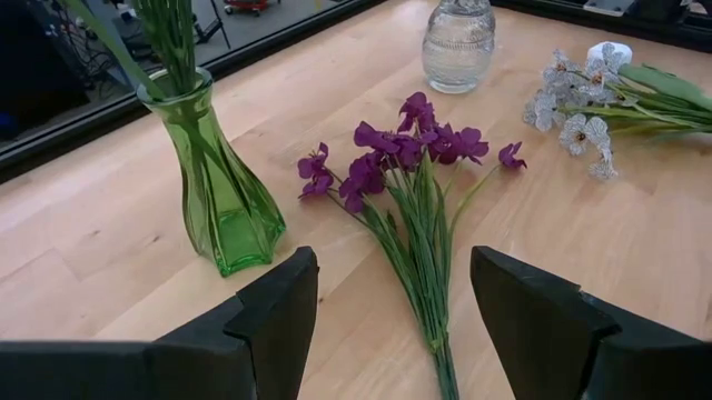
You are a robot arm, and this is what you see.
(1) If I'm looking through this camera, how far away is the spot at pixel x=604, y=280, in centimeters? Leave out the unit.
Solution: 23.6
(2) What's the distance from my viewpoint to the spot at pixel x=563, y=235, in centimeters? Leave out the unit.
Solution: 26.3
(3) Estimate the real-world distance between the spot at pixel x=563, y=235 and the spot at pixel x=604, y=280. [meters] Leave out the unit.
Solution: 0.041
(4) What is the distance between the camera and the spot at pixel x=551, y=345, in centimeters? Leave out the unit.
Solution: 6.8
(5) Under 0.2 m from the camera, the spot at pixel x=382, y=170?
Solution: No
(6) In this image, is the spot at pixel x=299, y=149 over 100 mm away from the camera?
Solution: Yes
